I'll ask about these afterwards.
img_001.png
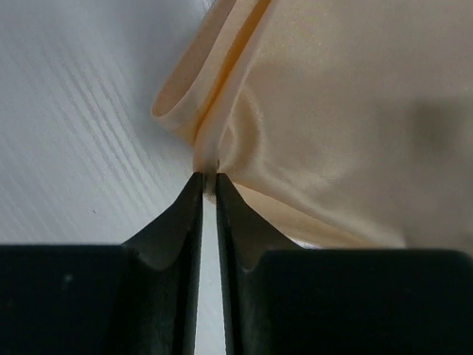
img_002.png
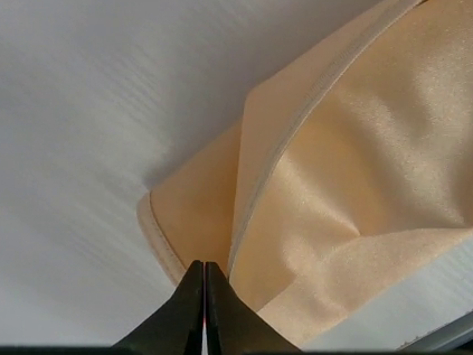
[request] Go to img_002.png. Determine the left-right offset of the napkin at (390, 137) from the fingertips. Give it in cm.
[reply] right: 6.8 cm
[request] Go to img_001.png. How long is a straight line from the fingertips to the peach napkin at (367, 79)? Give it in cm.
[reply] 8.2 cm
